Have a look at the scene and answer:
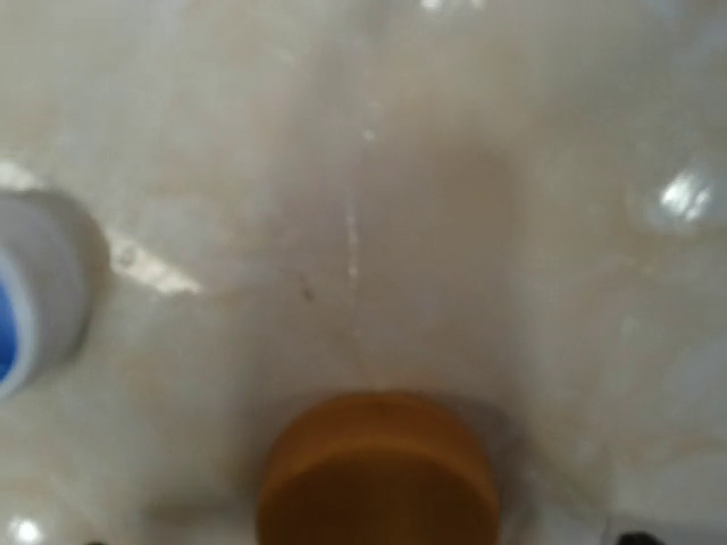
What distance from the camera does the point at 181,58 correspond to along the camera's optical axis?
0.077 metres

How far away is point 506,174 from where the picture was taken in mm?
82

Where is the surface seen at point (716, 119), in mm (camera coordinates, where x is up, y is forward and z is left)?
(24, 79, -55)

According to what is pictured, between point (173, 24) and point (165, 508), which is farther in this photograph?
point (165, 508)

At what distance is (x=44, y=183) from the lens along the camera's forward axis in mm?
84

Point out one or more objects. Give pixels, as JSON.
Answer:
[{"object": "orange cap", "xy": [375, 466]}]

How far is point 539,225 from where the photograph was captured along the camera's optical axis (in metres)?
0.084

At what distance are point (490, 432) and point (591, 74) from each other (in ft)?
0.186

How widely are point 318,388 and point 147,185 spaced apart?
0.041 meters

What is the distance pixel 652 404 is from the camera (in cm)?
9.2

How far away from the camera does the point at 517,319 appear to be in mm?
89

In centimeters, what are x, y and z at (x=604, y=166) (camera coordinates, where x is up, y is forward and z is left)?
(1.6, 8.2, -3.7)

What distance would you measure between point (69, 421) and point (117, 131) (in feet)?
0.168

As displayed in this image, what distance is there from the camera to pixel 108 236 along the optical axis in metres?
0.086

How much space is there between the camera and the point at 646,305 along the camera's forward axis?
0.088m
